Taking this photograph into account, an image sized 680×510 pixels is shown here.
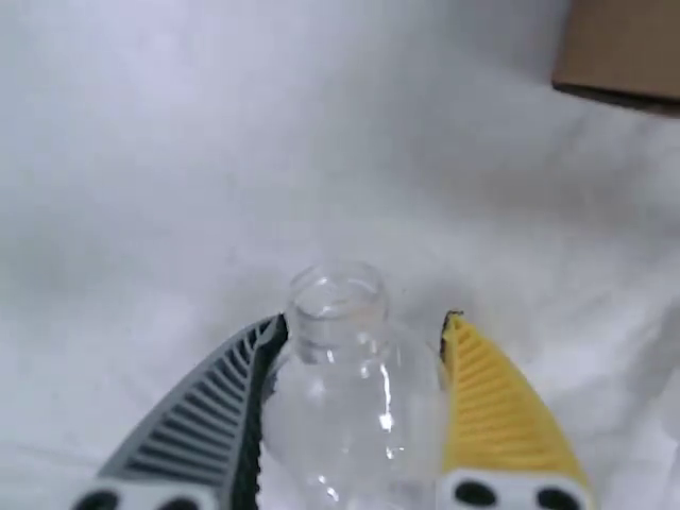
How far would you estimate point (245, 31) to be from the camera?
0.392ft

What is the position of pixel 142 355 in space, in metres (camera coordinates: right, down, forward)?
(-0.064, 0.031, 0.154)

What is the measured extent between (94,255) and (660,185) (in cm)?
16.2

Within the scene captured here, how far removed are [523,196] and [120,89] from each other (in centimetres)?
11.1

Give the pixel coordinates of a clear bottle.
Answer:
[345,372]

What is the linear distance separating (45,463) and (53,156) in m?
0.112

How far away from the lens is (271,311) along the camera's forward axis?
14.6 cm

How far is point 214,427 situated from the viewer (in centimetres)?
11.1

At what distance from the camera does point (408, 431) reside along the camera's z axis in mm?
128

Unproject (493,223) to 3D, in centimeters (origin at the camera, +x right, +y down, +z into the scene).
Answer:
(4.3, -1.0, 13.6)

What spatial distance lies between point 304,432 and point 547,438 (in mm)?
60

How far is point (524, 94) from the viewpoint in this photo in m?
0.123

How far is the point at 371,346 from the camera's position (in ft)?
0.443

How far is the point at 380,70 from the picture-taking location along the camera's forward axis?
0.395ft

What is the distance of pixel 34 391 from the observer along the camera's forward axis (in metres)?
0.160
